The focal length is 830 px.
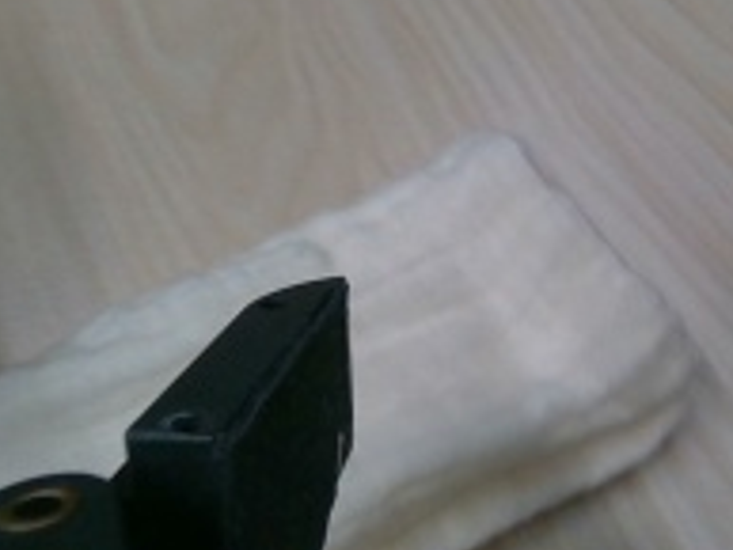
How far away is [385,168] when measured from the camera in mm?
193

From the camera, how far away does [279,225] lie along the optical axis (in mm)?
190

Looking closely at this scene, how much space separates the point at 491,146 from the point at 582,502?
85 millimetres

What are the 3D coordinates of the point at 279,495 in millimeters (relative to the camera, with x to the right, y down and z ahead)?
(-7, 20, 77)

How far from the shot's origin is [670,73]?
19.5 centimetres

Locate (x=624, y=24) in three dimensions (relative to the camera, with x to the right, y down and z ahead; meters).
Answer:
(0.066, -0.065, 0.205)

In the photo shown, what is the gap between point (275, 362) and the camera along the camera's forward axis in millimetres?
80

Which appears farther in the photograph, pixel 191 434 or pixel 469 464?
pixel 469 464

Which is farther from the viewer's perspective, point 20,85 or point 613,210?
point 20,85

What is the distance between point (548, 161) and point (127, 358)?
10.0cm

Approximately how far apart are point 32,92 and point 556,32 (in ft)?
0.428

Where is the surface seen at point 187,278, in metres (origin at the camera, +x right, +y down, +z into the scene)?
(-0.037, 0.001, 0.187)

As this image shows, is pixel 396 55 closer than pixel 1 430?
No

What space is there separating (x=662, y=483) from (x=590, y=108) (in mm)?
92

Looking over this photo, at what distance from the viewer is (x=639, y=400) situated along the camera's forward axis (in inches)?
6.17

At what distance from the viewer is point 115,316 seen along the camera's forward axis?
0.185 m

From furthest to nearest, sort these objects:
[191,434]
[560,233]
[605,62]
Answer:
1. [605,62]
2. [560,233]
3. [191,434]

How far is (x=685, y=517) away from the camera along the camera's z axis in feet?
0.474

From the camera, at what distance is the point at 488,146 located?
192 millimetres

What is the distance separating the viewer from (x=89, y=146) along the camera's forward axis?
0.210 m

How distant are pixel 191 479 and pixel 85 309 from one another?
12.7cm

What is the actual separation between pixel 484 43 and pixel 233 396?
157 millimetres

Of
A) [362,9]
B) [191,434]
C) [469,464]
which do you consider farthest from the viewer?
[362,9]
